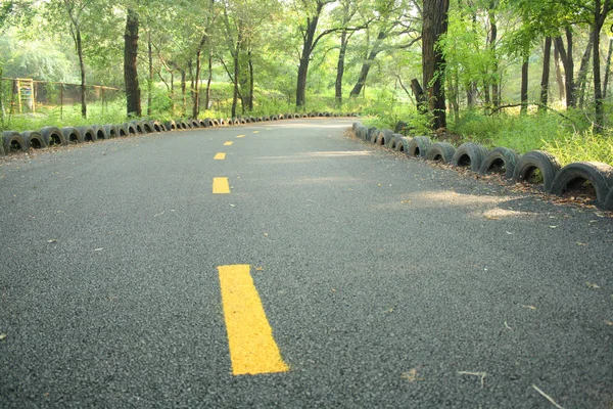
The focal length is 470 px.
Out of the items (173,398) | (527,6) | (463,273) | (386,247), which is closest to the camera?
(173,398)

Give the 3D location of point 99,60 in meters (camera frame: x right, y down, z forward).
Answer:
(-10.58, -7.34, 24.05)

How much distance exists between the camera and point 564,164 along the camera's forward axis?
668cm

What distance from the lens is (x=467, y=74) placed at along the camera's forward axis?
40.6 ft

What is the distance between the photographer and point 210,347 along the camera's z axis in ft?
7.41

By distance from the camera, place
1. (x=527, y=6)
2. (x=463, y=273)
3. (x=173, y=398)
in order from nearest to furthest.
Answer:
(x=173, y=398) → (x=463, y=273) → (x=527, y=6)

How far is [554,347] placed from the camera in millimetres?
2262

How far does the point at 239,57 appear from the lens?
33594mm

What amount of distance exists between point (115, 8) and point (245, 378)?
2081 centimetres

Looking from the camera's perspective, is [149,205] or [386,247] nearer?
[386,247]

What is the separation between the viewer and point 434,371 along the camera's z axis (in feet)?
6.75

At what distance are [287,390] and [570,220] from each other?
403 centimetres

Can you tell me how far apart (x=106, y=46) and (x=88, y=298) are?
2338 cm

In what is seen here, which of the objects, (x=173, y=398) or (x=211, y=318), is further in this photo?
(x=211, y=318)

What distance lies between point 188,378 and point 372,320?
3.36ft

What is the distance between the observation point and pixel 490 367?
2.09 metres

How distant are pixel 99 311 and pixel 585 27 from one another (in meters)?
13.9

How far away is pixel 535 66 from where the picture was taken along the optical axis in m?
55.2

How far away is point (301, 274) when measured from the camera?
3.24 meters

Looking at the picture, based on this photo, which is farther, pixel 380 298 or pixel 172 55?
pixel 172 55

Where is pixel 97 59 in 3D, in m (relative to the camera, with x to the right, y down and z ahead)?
(-10.79, -7.47, 24.28)

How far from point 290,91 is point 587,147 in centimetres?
4532

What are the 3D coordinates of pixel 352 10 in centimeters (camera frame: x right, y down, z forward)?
(406, -1692, 4109)
